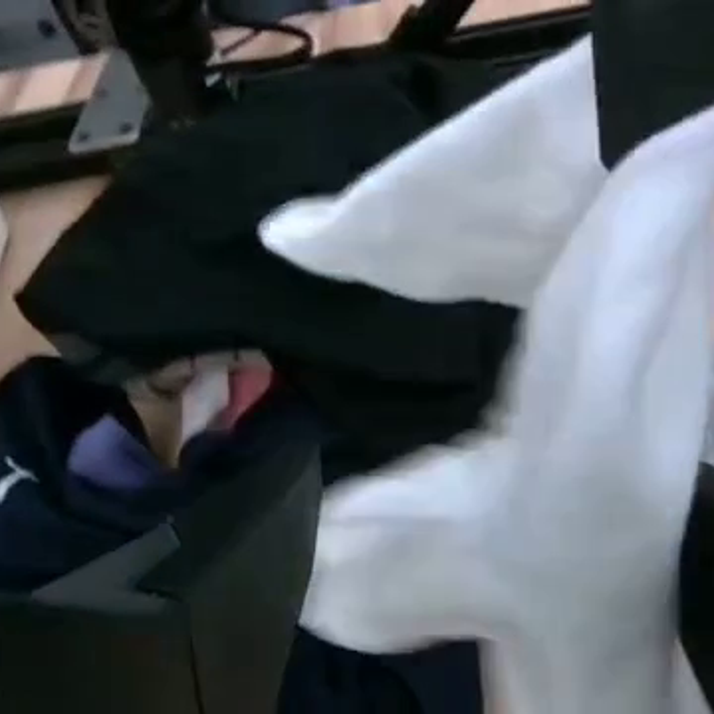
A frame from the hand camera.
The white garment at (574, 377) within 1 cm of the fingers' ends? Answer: no
